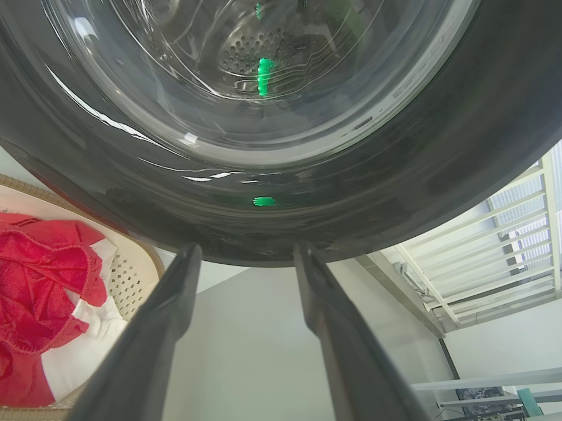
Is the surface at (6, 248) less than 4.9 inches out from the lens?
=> no
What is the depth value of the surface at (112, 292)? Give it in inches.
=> It's about 15.4 inches away.
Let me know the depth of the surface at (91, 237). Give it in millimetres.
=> About 339 millimetres.
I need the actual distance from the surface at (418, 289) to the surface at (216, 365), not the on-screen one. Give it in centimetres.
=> The distance is about 160.2 centimetres.
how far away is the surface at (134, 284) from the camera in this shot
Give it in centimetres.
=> 38.9 centimetres or so.
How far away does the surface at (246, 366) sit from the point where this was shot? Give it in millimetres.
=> Approximately 626 millimetres.
